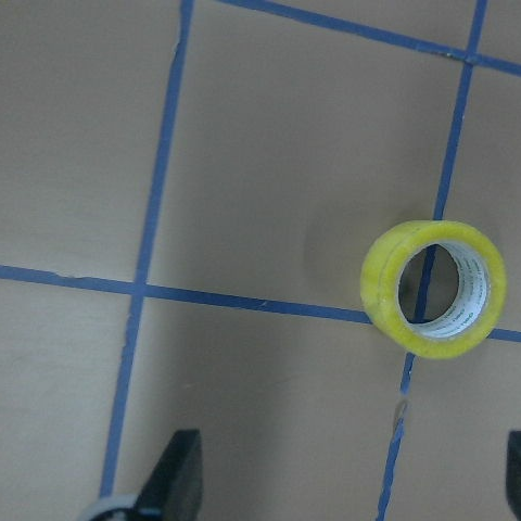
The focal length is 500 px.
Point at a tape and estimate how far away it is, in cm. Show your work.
Pixel: (446, 337)
Opposite edges: (360, 289), (505, 289)
Apparent size = 505 - 360 = 145 px
True size ≈ 11.9 cm
Depth = focal length * true size / apparent size = 500 * 11.9 / 145 = 41.0 cm
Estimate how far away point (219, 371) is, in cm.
42.5
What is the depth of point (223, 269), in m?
0.417
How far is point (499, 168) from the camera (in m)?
0.457
